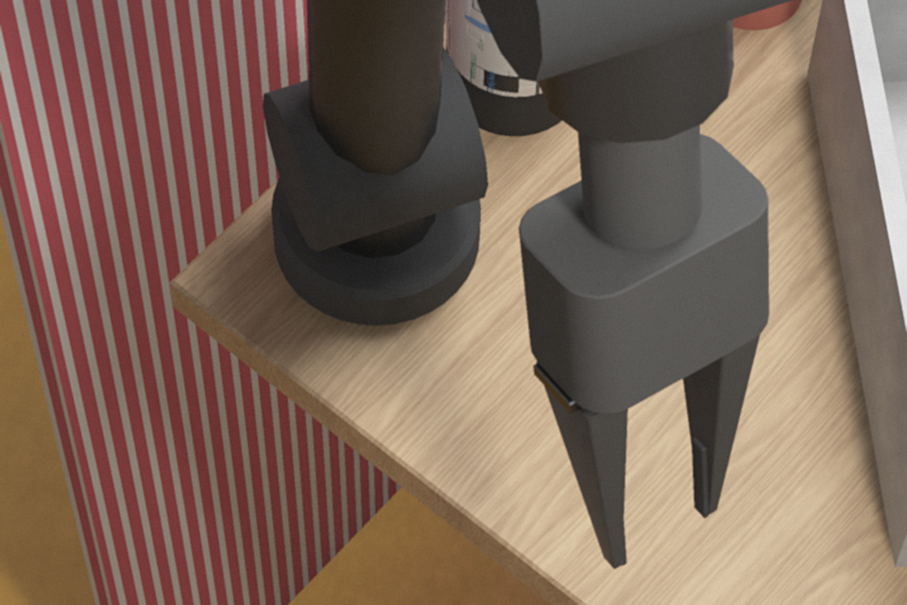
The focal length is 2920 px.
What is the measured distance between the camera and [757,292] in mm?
1038

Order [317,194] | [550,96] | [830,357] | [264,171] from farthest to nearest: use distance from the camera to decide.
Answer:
[264,171], [830,357], [317,194], [550,96]

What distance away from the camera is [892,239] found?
4.690ft

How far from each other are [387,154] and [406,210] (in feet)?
0.15

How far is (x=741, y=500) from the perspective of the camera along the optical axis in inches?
58.75

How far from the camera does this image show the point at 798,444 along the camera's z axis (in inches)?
59.38

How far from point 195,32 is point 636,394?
0.67 m

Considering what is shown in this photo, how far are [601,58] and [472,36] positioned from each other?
62.4cm

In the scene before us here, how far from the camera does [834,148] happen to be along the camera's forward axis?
1.55 m

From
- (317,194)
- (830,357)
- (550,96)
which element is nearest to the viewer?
(550,96)

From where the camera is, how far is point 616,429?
3.482ft

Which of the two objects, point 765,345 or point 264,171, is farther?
point 264,171

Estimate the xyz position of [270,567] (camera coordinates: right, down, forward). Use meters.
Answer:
(-0.145, 0.210, 2.314)

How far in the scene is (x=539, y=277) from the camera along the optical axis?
3.327ft

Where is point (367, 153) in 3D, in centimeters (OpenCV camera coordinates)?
(-4.2, -7.3, 142.6)

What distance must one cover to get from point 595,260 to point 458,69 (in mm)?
579

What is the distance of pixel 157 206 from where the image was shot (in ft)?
5.72

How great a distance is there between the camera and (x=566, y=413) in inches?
41.97

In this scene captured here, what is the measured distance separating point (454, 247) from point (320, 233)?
0.10 metres

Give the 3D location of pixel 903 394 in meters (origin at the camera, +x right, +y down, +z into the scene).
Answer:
(0.220, 0.045, 1.423)

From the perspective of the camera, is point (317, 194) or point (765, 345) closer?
point (317, 194)

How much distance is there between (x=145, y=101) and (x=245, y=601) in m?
0.75

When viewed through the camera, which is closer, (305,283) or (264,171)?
(305,283)
